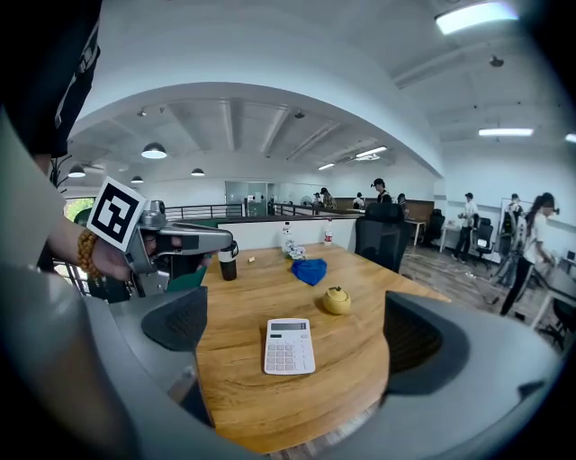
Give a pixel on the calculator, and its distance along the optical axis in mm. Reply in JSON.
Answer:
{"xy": [290, 347], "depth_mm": 278}

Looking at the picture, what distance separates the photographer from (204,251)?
0.167 metres

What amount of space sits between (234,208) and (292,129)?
390.2cm

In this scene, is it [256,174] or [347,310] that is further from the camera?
[256,174]

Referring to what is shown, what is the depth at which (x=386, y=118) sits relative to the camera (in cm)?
131.0

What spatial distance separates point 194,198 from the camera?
16.297ft

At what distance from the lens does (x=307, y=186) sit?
6.035 meters

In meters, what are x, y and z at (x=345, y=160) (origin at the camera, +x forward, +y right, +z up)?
(4.605, 2.072, 2.518)

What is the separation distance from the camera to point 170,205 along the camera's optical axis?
4623 millimetres

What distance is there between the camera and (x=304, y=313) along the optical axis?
423 mm

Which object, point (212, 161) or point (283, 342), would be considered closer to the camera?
point (283, 342)

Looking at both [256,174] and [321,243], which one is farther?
[256,174]

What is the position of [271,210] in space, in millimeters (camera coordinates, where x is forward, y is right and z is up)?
(6072, -845, 747)

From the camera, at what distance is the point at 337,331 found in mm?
338

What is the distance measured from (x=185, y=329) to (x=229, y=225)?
91.6 cm

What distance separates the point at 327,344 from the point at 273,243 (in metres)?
0.800

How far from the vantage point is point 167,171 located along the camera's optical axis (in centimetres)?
424.7

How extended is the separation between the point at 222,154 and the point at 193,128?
188.1cm
